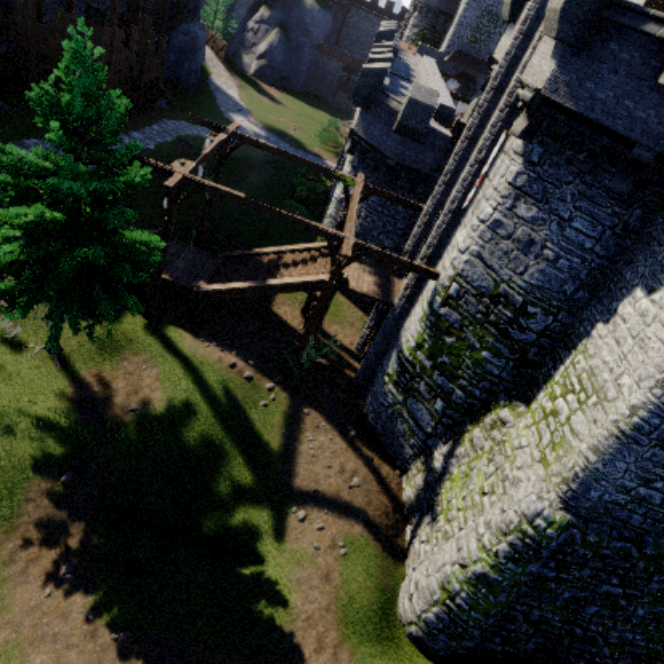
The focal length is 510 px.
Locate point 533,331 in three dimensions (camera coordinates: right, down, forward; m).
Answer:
(6.17, -0.12, 15.81)

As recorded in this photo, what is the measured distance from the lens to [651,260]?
42.0ft

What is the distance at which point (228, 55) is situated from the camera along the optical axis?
61205mm

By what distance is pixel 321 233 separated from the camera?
1741 centimetres

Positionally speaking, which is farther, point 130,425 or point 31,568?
point 130,425

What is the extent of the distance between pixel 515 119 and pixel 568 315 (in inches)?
250

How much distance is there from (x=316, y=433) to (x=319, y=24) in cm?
5589

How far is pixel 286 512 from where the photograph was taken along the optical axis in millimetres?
17279

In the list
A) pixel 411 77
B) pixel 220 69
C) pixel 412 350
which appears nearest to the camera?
pixel 412 350

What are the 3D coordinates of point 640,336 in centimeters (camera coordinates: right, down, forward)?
(743, 2, 1242)

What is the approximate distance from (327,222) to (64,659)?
73.2 feet

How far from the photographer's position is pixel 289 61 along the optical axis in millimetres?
58115

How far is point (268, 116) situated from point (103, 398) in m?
39.8

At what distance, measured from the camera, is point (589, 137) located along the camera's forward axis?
12.7 metres

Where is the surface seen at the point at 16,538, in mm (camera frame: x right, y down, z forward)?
(-8322, 5326, 14326)

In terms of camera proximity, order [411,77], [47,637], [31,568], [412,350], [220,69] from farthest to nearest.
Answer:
[220,69]
[411,77]
[412,350]
[31,568]
[47,637]

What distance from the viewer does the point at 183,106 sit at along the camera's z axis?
42.6m

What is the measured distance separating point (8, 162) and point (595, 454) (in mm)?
16520

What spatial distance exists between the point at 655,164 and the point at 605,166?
115 cm

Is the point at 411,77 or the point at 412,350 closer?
the point at 412,350

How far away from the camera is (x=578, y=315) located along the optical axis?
15.2 m

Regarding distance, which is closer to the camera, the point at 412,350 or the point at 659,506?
the point at 659,506

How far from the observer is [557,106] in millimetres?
13062
